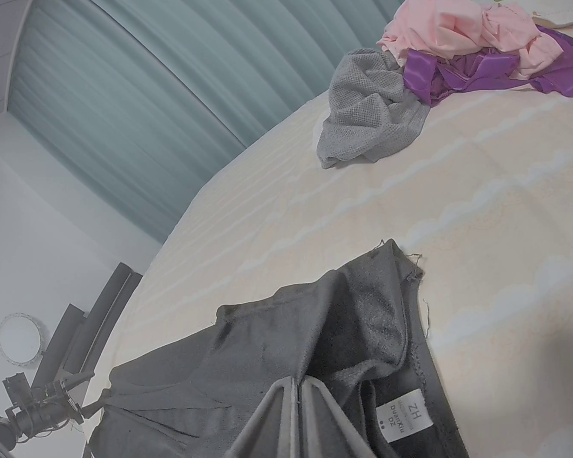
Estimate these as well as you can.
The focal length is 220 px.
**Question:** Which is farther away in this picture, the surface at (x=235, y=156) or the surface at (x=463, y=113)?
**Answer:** surface at (x=235, y=156)

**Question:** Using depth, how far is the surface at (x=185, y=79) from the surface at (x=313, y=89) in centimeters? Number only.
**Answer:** 85

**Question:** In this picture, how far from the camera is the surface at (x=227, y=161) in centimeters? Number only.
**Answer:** 170

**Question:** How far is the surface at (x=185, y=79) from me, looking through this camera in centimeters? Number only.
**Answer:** 132

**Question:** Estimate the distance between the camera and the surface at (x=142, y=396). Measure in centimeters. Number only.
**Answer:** 22

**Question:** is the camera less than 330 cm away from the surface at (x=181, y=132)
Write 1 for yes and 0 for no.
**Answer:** 1

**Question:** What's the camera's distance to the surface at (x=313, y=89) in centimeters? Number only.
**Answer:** 127

